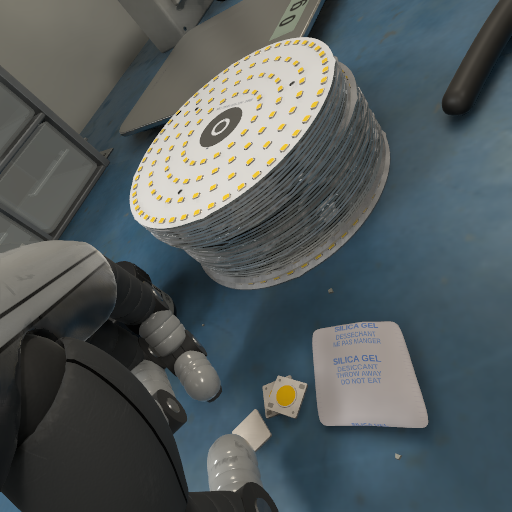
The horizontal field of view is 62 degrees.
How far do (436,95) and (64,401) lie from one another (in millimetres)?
216

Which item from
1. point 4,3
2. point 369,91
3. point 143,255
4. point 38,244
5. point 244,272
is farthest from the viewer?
point 4,3

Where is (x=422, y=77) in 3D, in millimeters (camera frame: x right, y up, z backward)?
(90, 96, -229)

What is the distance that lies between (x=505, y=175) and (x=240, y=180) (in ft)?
0.341

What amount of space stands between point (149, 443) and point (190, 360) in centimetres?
8.4

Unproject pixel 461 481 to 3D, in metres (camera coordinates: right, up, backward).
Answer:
(0.058, -0.063, -0.119)

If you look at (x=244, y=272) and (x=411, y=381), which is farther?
(x=244, y=272)

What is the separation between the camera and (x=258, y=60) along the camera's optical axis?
23.3 centimetres

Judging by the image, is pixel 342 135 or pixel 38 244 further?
pixel 342 135

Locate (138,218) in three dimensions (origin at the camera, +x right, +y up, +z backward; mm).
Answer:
(-58, 18, -209)

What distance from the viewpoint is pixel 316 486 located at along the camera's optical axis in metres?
0.141

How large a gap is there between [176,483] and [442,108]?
18.8cm

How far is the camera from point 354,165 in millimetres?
188

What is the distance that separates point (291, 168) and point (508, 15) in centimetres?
13.3

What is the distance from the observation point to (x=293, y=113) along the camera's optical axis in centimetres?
17.9

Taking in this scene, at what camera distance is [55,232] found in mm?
410

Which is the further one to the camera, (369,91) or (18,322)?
(369,91)

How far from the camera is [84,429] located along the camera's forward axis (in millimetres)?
75

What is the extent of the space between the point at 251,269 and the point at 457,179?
99mm

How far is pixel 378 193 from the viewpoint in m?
0.198

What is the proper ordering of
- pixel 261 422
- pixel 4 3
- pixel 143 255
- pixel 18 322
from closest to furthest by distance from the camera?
pixel 18 322, pixel 261 422, pixel 143 255, pixel 4 3

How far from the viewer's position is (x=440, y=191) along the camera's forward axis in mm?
180

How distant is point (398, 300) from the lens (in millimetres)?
162
